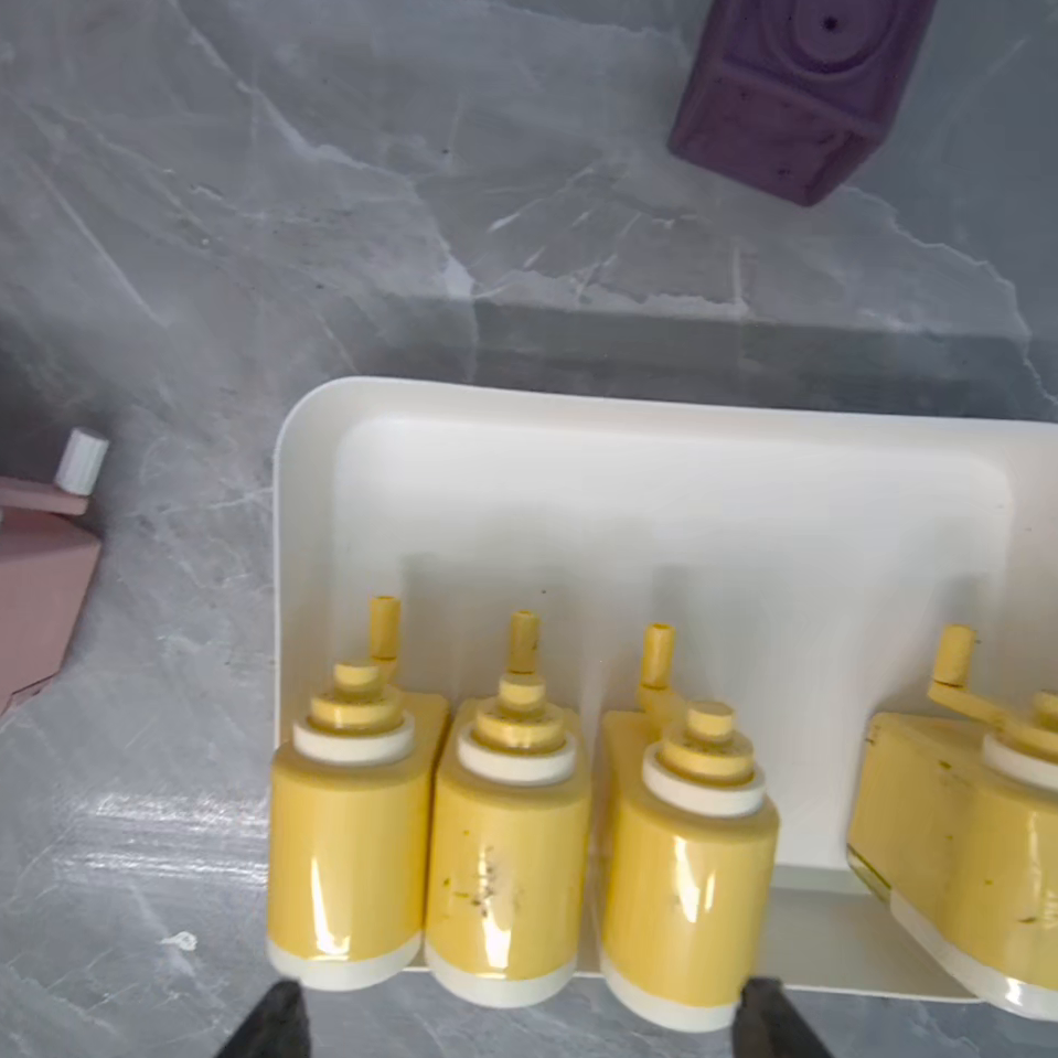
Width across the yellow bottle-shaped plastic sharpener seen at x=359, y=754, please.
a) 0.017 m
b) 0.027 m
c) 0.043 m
c)
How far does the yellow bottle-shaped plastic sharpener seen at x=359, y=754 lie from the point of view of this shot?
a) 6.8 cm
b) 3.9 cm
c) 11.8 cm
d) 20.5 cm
d)
